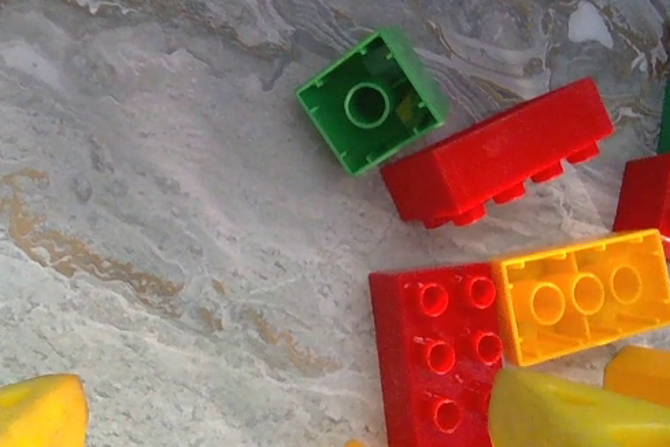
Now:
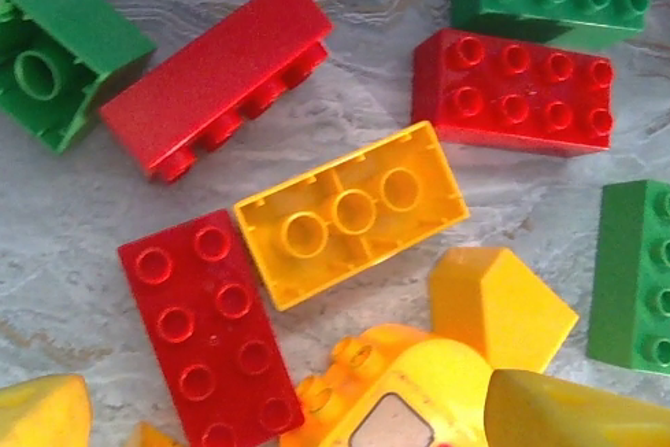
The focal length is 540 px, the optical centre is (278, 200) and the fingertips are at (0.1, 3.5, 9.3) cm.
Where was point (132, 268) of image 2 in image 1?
[409, 296]
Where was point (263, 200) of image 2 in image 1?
[524, 264]
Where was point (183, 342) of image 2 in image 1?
[443, 376]
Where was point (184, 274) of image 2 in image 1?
[450, 314]
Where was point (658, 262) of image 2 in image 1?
out of view
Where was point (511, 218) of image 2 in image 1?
out of view
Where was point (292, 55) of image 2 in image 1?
[582, 146]
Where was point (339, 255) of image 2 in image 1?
[566, 329]
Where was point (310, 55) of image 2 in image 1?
[588, 149]
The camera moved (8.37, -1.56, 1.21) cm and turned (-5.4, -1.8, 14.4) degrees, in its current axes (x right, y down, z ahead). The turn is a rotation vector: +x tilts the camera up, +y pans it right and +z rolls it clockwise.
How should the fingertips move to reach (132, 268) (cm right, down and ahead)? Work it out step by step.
Same point in image 1: (409, 296)
Lens distortion: small
With the camera's turn undone = (409, 296) rotated by (5.4, 1.8, -14.4) degrees = (439, 208)
Shift in x = 439 - 132 = 307 px
Pixels from centre = 439 - 278 = 161 px
Depth = (focal length * move right - pixels from centre * move ahead) / shift = (540 * 8.37 - 161 * 1.21) / 307 = (4519.8 - 194.81) / 307 = 4324.99 / 307 = 14.1 cm
Right of the camera = (x - centre x) * depth / focal length = (132 - 278) * 14.1 / 540 = -3.8 cm
Down from the camera = (y - centre y) * depth / focal length = (268 - 200) * 14.1 / 540 = 1.8 cm
Offset = (right, down, depth) - fingertips = (-3.8, 1.8, 14.1) - (0.1, 3.5, 9.3) = (-3.9, -1.7, 4.8) cm
Between the fingers? no
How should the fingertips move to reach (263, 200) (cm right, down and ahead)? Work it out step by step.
Same point in image 1: (524, 264)
Lens distortion: small
With the camera's turn undone = (524, 264) rotated by (5.4, 1.8, -14.4) degrees = (546, 148)
Shift in x = 546 - 263 = 283 px
Pixels from centre = 546 - 278 = 268 px
Depth = (focal length * move right - pixels from centre * move ahead) / shift = (540 * 8.37 - 268 * 1.21) / 283 = (4519.8 - 324.28) / 283 = 4195.52 / 283 = 14.8 cm
Right of the camera = (x - centre x) * depth / focal length = (263 - 278) * 14.8 / 540 = -0.4 cm
Down from the camera = (y - centre y) * depth / focal length = (200 - 200) * 14.8 / 540 = 0.0 cm
Offset = (right, down, depth) - fingertips = (-0.4, 0.0, 14.8) - (0.1, 3.5, 9.3) = (-0.5, -3.5, 5.5) cm
Between the fingers? no
